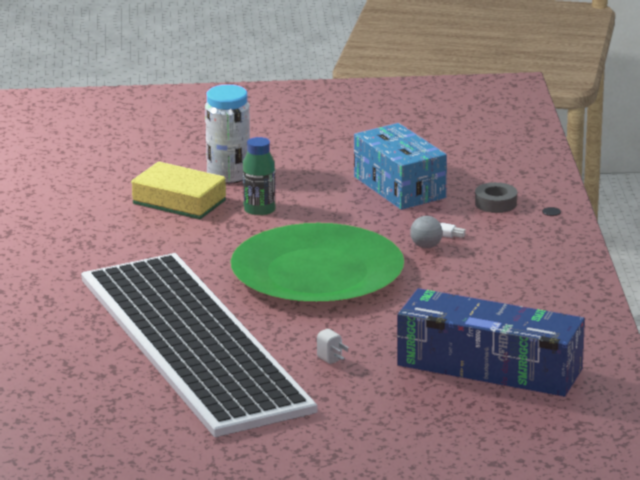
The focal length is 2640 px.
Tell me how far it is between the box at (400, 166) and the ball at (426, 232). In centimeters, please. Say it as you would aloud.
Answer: fourteen centimetres
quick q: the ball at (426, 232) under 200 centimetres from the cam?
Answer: no
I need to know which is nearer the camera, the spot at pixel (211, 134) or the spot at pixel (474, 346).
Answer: the spot at pixel (474, 346)
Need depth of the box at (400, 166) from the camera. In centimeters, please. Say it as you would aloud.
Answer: three hundred fifty-four centimetres
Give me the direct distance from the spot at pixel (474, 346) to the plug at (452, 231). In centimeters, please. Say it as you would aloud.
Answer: thirty-eight centimetres
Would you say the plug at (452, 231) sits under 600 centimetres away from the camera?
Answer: yes
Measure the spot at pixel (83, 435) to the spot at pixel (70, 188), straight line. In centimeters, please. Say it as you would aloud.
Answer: sixty-seven centimetres
